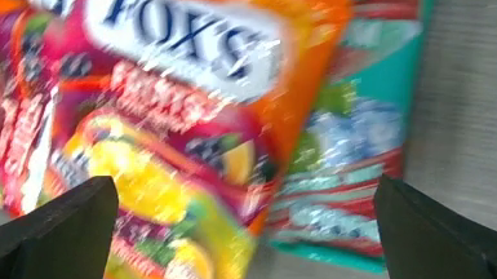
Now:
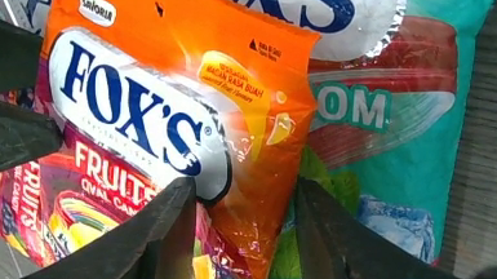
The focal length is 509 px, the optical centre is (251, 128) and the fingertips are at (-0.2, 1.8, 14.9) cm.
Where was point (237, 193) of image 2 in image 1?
[280, 86]
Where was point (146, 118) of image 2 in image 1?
[199, 36]
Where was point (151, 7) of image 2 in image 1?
out of view
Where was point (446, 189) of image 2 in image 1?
[409, 93]
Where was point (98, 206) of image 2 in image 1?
[132, 119]
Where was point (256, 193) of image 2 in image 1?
[294, 86]
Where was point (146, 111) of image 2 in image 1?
[199, 31]
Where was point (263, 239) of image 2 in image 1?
[294, 127]
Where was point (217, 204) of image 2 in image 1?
[262, 96]
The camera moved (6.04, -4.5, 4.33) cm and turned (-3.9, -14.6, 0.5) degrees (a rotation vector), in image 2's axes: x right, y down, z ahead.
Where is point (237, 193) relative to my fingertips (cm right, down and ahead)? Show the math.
Match in image 1: (280, 86)
Lens distortion: small
With the camera's turn undone = (280, 86) rotated by (3.9, 14.6, -0.5) degrees = (415, 47)
Disparity in x = 415 − 237 = 178 px
Pixels from centre = 415 − 251 = 164 px
Depth = (focal length × move right − pixels from centre × move ahead) ÷ disparity = (509 × 6.04 − 164 × 4.33) ÷ 178 = (3074.36 − 710.12) ÷ 178 = 2364.24 ÷ 178 = 13.3 cm
Right of the camera = (x − centre x) × depth ÷ focal length = (237 − 251) × 13.3 ÷ 509 = -0.4 cm
Down from the camera = (y − centre y) × depth ÷ focal length = (193 − 128) × 13.3 ÷ 509 = 1.7 cm
Offset = (right, down, depth) − fingertips = (-0.4, 1.7, 13.3) − (-0.2, 1.8, 14.9) = (-0.2, -0.1, -1.6) cm
Between the fingers? maybe
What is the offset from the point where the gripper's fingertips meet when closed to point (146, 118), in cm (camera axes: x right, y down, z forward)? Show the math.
Match in image 1: (199, 36)
Lens distortion: small
With the camera's turn undone = (199, 36) rotated by (3.9, 14.6, -0.5) degrees = (329, -1)
Disparity in x = 329 − 146 = 183 px
Pixels from centre = 329 − 251 = 78 px
Depth = (focal length × move right − pixels from centre × move ahead) ÷ disparity = (509 × 6.04 − 78 × 4.33) ÷ 183 = (3074.36 − 337.74) ÷ 183 = 2736.62 ÷ 183 = 15.0 cm
Right of the camera = (x − centre x) × depth ÷ focal length = (146 − 251) × 15.0 ÷ 509 = -3.1 cm
Down from the camera = (y − centre y) × depth ÷ focal length = (118 − 128) × 15.0 ÷ 509 = -0.3 cm
Offset = (right, down, depth) − fingertips = (-3.1, -0.3, 15.0) − (-0.2, 1.8, 14.9) = (-2.9, -2.1, 0.1) cm
Between the fingers? no
